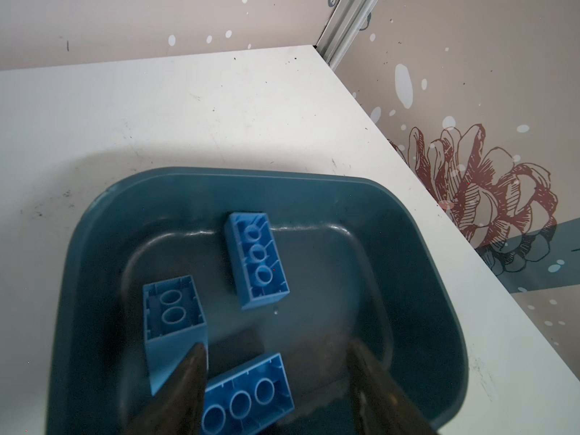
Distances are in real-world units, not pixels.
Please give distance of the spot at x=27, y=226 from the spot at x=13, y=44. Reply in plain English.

The spot at x=27, y=226 and the spot at x=13, y=44 sit about 0.153 m from each other.

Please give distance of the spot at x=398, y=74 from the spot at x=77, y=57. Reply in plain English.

The spot at x=398, y=74 and the spot at x=77, y=57 sit about 0.430 m from each other.

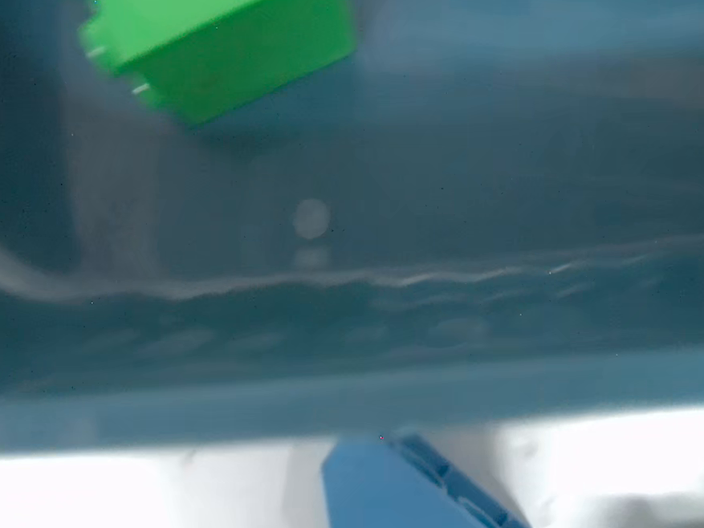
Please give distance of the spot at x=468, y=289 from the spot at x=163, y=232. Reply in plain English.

The spot at x=468, y=289 and the spot at x=163, y=232 sit about 0.066 m from each other.

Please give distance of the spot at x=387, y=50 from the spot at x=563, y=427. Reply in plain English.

The spot at x=387, y=50 and the spot at x=563, y=427 sit about 0.085 m from each other.

